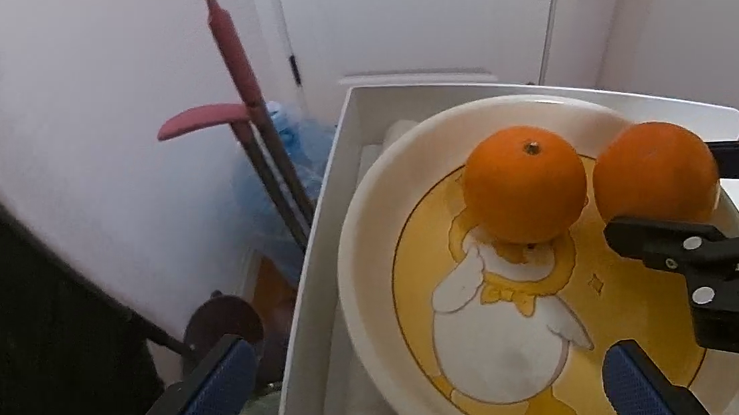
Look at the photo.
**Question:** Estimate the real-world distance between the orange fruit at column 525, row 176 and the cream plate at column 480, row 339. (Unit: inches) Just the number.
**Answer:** 2.8

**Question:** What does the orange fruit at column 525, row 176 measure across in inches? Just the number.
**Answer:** 2.2

